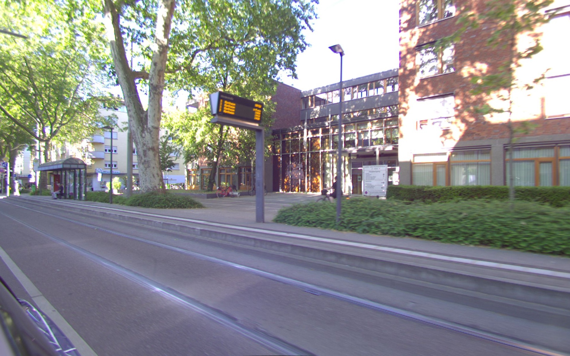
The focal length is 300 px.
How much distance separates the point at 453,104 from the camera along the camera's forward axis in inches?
638

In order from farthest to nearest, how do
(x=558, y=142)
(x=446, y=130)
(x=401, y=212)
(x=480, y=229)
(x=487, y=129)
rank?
(x=446, y=130) → (x=487, y=129) → (x=558, y=142) → (x=401, y=212) → (x=480, y=229)

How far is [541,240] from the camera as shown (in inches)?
202

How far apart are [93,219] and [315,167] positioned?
115 feet

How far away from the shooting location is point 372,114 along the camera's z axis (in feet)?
90.9

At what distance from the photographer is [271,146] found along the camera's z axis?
35.6 meters

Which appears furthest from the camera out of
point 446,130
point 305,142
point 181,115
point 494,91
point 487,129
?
point 305,142

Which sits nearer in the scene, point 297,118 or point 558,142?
point 558,142

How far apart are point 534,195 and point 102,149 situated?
6090cm

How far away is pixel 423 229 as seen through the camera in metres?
6.51

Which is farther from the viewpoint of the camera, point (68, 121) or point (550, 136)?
point (68, 121)

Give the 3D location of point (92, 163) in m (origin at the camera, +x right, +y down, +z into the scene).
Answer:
(-34.41, -2.39, 54.26)

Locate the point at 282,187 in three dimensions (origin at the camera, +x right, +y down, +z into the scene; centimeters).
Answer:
(20, 114, 3490)

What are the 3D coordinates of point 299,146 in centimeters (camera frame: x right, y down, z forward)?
(211, -329, 3311)

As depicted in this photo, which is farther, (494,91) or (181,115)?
(181,115)

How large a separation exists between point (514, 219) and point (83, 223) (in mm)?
13461

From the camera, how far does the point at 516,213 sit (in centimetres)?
566

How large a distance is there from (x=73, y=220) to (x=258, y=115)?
951 cm

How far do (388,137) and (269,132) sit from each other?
14.1m

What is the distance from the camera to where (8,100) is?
32048 millimetres

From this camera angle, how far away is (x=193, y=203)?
51.8 feet

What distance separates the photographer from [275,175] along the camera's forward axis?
118 feet

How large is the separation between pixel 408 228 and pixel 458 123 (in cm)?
1223
